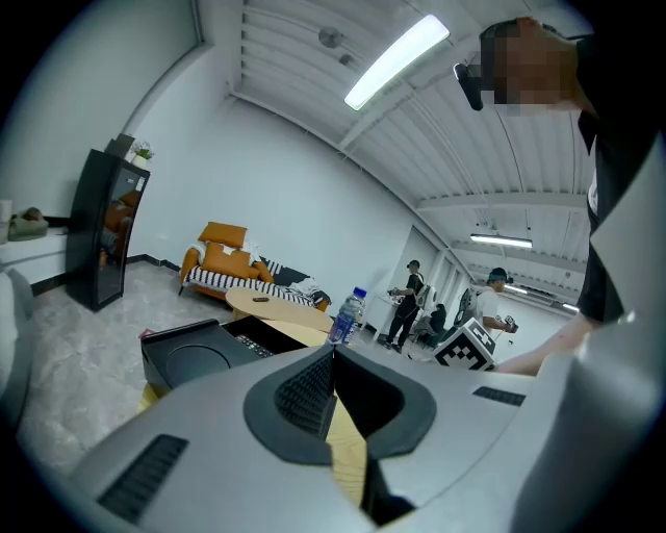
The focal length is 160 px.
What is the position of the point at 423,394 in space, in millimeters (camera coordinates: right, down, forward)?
(43, 59, 56)

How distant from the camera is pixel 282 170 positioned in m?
2.00

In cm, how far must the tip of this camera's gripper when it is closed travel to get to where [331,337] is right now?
38.6

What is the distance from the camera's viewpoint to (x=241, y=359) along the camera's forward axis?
197 mm

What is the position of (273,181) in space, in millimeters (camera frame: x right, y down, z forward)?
(-818, -1229, 1989)

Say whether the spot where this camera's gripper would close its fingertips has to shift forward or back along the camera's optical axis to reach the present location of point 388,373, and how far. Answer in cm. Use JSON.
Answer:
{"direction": "back", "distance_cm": 4.0}

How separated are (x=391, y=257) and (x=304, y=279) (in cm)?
182.9

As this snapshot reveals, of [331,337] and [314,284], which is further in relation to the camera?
[314,284]

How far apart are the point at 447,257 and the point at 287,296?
4.30m

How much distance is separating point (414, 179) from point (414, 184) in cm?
15.0

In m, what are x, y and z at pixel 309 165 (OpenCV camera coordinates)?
(-0.325, -1.571, 2.125)

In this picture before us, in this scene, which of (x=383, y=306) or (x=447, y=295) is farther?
(x=447, y=295)

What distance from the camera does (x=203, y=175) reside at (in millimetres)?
1589

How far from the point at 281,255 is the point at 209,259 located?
3.287ft

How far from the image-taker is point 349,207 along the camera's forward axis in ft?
8.22

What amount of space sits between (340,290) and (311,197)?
63.93 inches

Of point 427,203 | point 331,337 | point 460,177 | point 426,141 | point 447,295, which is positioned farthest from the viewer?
point 447,295

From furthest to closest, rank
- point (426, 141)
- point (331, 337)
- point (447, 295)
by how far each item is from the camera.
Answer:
point (447, 295)
point (426, 141)
point (331, 337)

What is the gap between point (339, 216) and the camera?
2.48m

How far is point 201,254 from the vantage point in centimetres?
137.5

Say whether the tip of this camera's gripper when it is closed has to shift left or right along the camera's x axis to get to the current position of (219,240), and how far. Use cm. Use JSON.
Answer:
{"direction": "left", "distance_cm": 131.5}

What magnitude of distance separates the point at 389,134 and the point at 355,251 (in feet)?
6.13

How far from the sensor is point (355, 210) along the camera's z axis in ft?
8.39

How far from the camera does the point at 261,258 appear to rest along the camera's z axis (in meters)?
2.13

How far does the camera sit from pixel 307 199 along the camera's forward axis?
87.66 inches

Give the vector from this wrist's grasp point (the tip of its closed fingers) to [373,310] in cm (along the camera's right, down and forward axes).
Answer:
(81.6, 78.2, 286.3)

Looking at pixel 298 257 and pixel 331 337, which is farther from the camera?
pixel 298 257
